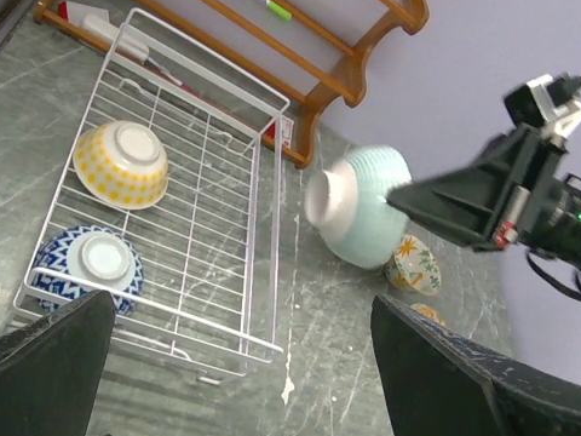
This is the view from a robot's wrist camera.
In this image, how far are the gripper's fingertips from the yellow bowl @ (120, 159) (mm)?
433 millimetres away.
